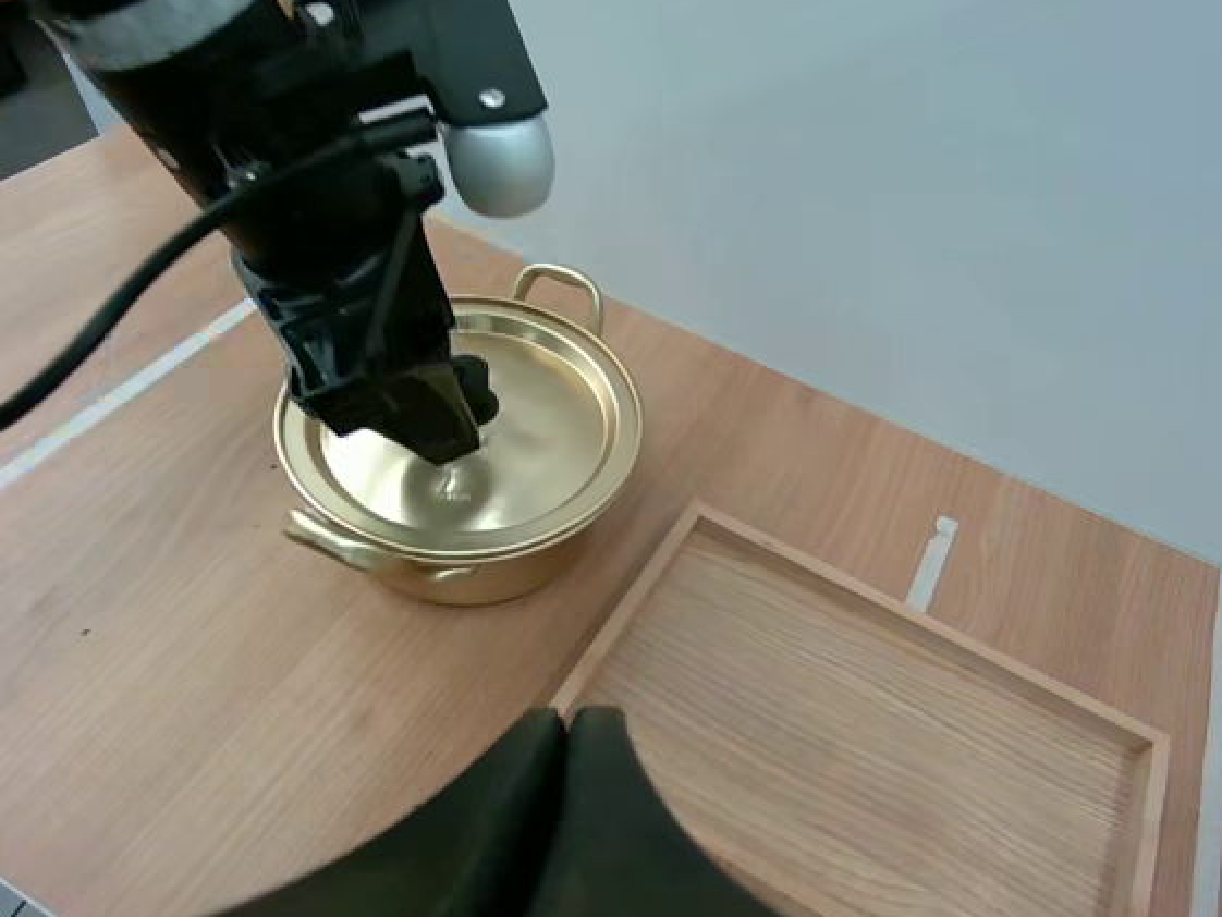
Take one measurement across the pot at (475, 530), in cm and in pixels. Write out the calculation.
True span ≈ 17.6 cm
Opposite edges: (285, 532), (632, 385)
Span in pixels = √((632 - 285)² + (532 - 385)²) = 377 px
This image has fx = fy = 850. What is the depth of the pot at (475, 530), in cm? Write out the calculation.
Depth = focal length · true span / span in pixels = 850 · 17.6 / 377 = 39.7 cm
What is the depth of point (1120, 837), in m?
0.378
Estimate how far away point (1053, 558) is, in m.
0.486
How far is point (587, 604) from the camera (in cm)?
42.9
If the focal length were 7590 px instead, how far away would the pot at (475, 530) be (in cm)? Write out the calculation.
Depth = focal length · true span / span in pixels = 7590 · 17.6 / 377 = 354.3 cm
